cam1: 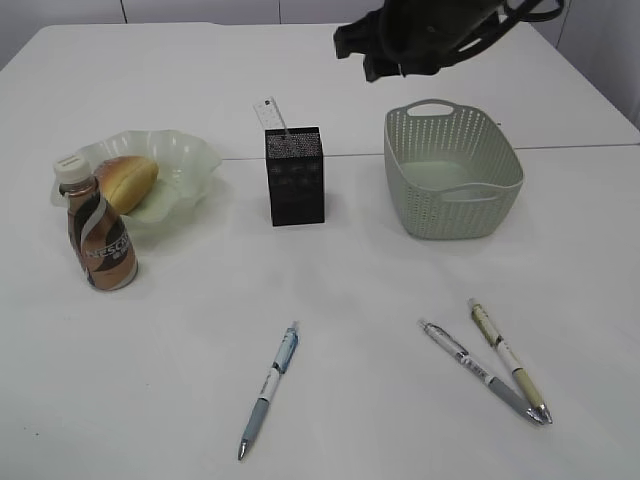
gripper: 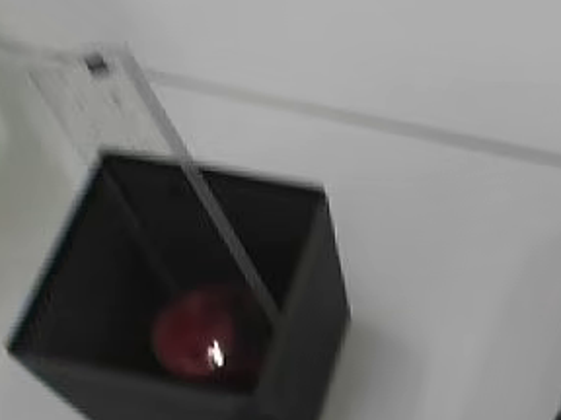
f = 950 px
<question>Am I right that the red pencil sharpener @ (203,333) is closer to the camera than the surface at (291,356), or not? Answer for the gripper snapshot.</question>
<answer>nope</answer>
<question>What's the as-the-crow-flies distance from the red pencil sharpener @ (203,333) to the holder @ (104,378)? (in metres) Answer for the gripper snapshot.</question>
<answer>around 0.07 meters</answer>
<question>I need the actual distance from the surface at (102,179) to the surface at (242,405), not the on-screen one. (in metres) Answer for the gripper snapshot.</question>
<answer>around 0.09 meters</answer>
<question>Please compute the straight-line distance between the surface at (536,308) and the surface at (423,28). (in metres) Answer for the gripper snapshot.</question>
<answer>around 0.15 meters</answer>
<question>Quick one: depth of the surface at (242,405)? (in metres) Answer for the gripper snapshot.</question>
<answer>around 0.26 meters</answer>
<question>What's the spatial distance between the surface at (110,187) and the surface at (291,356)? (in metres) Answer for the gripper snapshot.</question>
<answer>around 0.08 meters</answer>
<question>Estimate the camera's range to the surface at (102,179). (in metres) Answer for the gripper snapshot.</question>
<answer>around 0.30 meters</answer>
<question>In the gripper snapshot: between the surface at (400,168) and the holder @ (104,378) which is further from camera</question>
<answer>the surface at (400,168)</answer>
